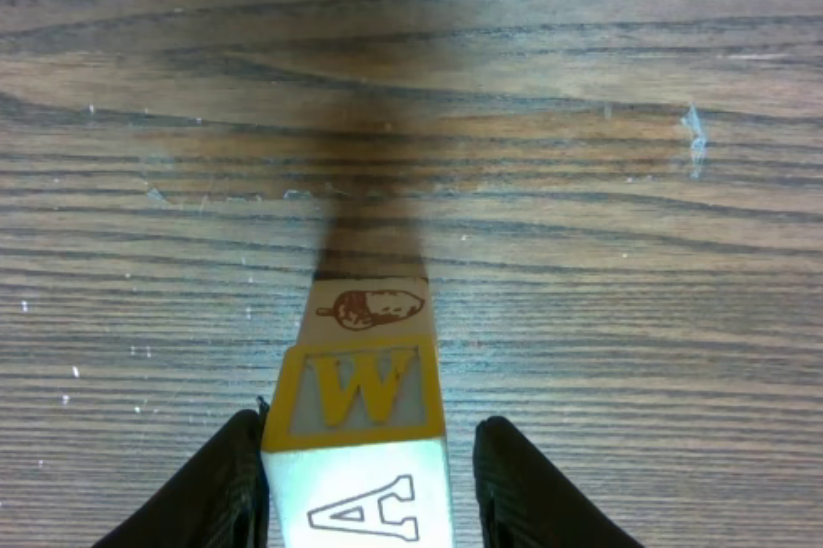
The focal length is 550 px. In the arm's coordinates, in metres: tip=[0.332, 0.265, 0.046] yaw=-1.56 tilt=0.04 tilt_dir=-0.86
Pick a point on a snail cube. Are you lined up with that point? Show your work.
Snail cube: pixel (354, 445)
Where the gripper would land: (385, 442)
Offset right in the picture ~ -0.005 m
Offset up in the picture ~ 0.009 m
Picture right, in the arm's axes = (cos(yaw), sin(yaw)) = (cos(-1.56), sin(-1.56)) = (0.011, -1.000)
Picture up, in the arm's axes = (-sin(yaw), cos(yaw)) = (1.000, 0.011)
Move = offset right * picture right + offset up * picture up = -0.005 * (0.011, -1.000) + 0.009 * (1.000, 0.011) = (0.009, 0.005) m
Goal = tip + move = (0.332, 0.265) + (0.009, 0.005) = (0.341, 0.270) m
Distance to move = sqrt(0.009**2 + 0.005**2) = 0.010 m
Lined up (within 0.02 m)? 0.010 < 0.02, so yes
